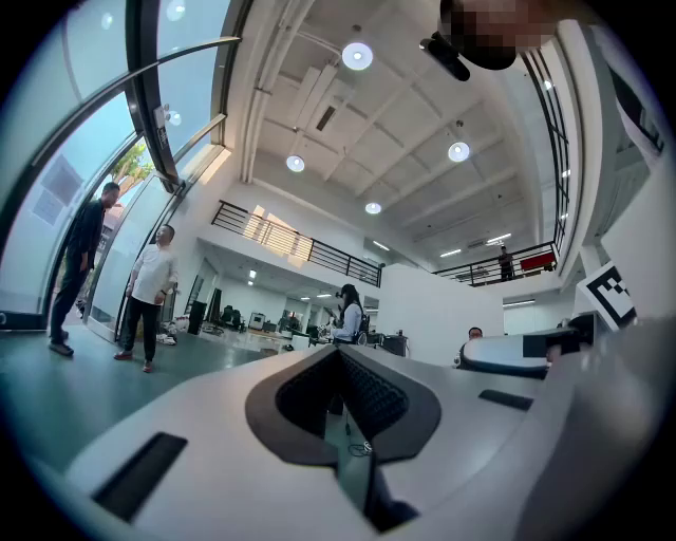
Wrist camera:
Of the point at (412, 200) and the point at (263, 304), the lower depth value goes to the point at (412, 200).
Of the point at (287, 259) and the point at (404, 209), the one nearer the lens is the point at (287, 259).
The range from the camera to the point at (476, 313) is 324 cm.
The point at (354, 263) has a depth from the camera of 592 cm.
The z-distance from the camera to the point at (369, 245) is 703 cm.
